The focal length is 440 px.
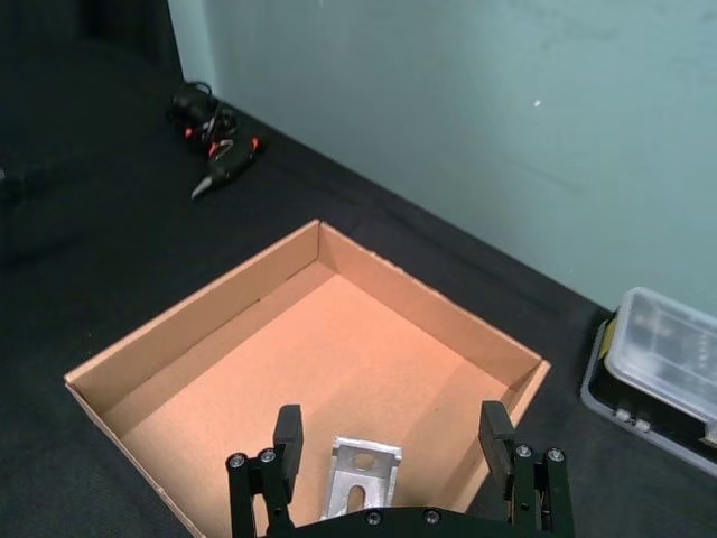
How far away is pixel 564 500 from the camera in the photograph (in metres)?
0.121

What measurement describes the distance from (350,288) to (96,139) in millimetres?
338

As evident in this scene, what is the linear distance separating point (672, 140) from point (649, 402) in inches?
14.99

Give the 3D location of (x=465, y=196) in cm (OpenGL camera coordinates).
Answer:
(18.0, 12.2, -73.7)

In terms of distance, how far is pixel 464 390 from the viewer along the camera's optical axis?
302 millimetres

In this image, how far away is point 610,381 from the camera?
28.4cm

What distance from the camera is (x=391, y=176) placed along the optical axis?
0.823m

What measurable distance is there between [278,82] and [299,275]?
2.189ft

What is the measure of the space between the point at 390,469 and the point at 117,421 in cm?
16.2

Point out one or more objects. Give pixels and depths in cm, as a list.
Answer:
- angle iron (362, 476): 24.3 cm

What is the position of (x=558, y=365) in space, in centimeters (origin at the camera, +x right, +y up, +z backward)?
(15.0, -7.2, -32.8)

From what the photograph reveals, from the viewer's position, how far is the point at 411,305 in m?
0.331

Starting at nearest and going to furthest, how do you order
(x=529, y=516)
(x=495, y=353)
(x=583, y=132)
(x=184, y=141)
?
(x=529, y=516) → (x=495, y=353) → (x=184, y=141) → (x=583, y=132)

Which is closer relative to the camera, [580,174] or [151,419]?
[151,419]

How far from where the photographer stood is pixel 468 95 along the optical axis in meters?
0.645

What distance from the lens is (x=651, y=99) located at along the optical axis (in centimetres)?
50.3

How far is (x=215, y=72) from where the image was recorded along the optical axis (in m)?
1.010

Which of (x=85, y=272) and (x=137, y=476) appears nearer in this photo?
(x=137, y=476)
